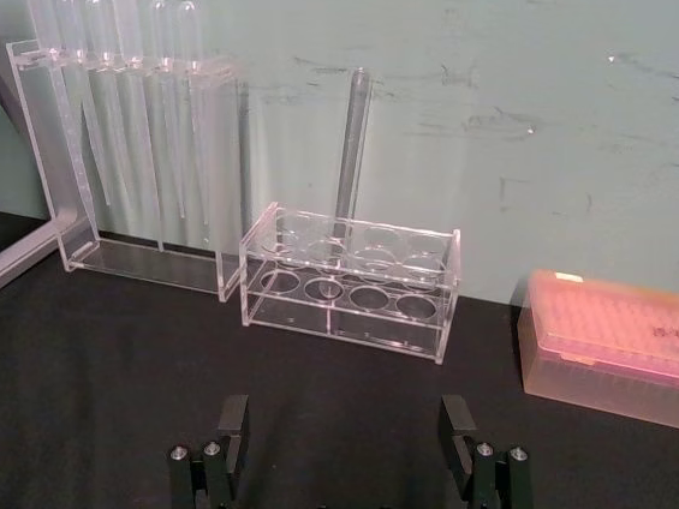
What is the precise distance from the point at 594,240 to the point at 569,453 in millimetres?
166

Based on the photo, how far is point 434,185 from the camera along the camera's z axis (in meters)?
0.377

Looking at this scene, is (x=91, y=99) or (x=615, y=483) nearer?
(x=615, y=483)

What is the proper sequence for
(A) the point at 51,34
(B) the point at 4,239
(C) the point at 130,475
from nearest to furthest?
(C) the point at 130,475
(A) the point at 51,34
(B) the point at 4,239

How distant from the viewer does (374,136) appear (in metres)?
0.368

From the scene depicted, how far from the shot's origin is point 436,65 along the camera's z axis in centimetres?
33.3

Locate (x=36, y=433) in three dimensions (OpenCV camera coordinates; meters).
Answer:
(-0.177, 0.105, 0.267)

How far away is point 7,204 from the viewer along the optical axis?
490 millimetres

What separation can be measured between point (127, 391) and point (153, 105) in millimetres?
234

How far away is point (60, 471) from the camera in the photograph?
249mm

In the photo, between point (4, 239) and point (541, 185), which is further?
point (4, 239)

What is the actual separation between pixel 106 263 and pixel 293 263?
170 millimetres

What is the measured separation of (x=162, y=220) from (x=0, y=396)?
0.210 metres

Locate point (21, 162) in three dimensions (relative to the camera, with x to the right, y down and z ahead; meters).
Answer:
(-0.318, -0.092, 0.459)

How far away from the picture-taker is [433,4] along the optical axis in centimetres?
31.4

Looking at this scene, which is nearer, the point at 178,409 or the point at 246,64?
the point at 178,409

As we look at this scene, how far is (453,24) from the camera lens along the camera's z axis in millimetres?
318

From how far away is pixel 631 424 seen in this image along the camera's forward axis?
310 millimetres

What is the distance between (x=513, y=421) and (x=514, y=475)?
192 mm

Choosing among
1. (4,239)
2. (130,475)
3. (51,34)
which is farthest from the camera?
(4,239)

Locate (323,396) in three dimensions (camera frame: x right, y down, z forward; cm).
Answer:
(-1.0, 9.4, 31.0)

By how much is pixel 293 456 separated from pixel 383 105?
25.1cm

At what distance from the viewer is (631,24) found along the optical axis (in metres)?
0.297
